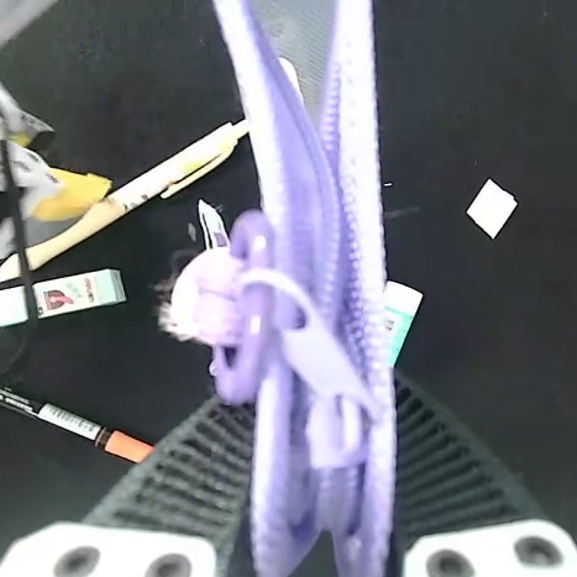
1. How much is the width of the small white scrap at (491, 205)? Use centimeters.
2.2cm.
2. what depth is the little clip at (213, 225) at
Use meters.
0.291m.
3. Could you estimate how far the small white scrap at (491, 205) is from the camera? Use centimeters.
31.1cm.
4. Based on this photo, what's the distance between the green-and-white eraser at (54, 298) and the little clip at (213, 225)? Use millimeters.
83mm.
